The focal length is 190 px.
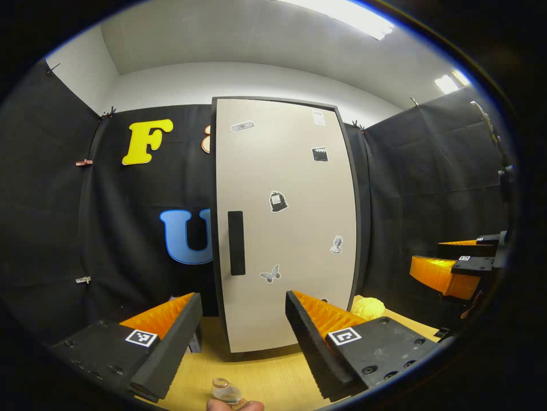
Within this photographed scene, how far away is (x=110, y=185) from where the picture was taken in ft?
2.120

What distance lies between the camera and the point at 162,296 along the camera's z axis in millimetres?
686

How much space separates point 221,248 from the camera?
0.360m

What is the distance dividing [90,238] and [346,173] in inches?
45.15

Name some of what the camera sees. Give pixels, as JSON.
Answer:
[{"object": "wooden table", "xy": [265, 373]}]

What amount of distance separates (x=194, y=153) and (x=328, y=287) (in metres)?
0.868

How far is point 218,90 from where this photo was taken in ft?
2.994

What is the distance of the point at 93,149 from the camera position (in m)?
0.592

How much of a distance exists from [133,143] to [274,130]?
2.662 ft

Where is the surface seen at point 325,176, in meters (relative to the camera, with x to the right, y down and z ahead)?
(0.132, -0.082, 0.438)

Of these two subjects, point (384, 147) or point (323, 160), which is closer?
point (323, 160)

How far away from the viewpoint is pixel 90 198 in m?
0.574

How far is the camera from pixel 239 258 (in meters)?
0.366

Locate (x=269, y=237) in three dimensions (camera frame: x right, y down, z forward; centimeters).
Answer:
(-0.8, 7.7, 38.7)

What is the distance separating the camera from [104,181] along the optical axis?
0.627 metres

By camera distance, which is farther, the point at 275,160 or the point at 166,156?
the point at 166,156

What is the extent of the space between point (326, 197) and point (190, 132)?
81.3cm
